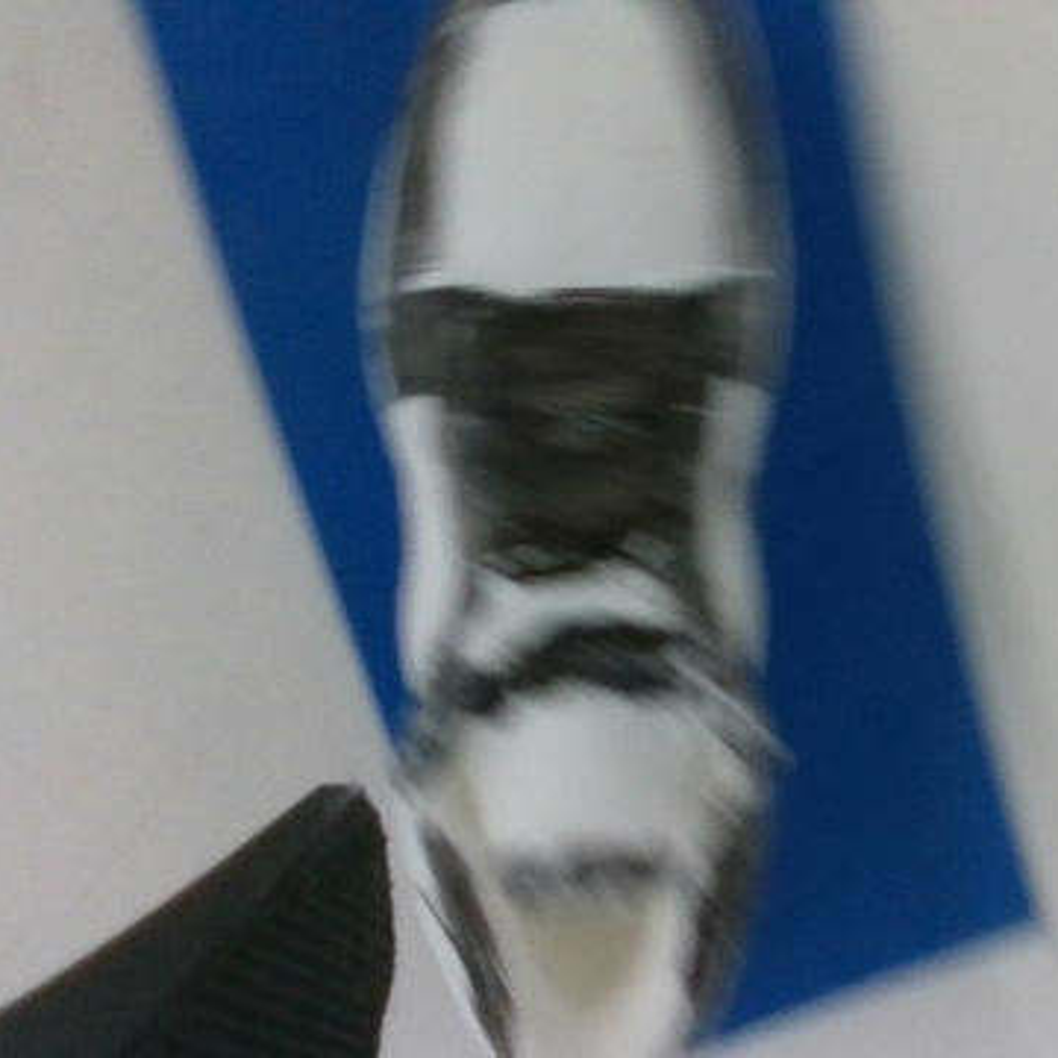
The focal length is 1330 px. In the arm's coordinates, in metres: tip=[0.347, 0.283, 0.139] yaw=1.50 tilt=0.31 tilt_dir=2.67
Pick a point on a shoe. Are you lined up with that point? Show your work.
Shoe: pixel (577, 218)
Where the gripper would land: (725, 744)
Gap right in the image ≈ -0.020 m
Gap up in the image ≈ 0.068 m
Image right, in the arm's axes = (cos(yaw), sin(yaw)) = (cos(1.50), sin(1.50)) = (0.071, 0.997)
Image up, in the arm's axes = (-sin(yaw), cos(yaw)) = (-0.997, 0.071)
Move = gap right × image right + gap up × image up = -0.020 × (0.071, 0.997) + 0.068 × (-0.997, 0.071) = (-0.069, -0.015) m
Target = tip + move = (0.347, 0.283) + (-0.069, -0.015) = (0.278, 0.268) m
Length of the move = √((-0.069)² + (-0.015)²) = 0.071 m
Lined up (within 0.02 m)? 0.071 ≥ 0.02, so no
